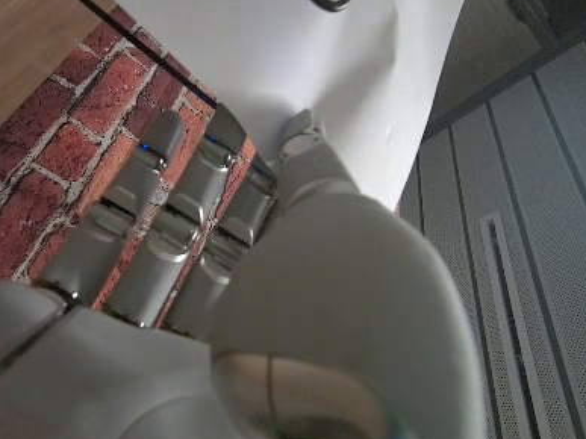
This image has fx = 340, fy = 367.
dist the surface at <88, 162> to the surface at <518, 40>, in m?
Just about 2.122m.

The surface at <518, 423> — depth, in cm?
Depth: 120.6cm.

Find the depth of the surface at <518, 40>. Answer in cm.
Looks like 194.8cm.

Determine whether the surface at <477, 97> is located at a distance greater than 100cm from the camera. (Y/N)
Y.

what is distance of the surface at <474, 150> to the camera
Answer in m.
The camera is 1.998m from the surface at <474, 150>.

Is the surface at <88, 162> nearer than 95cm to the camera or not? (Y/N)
Y.

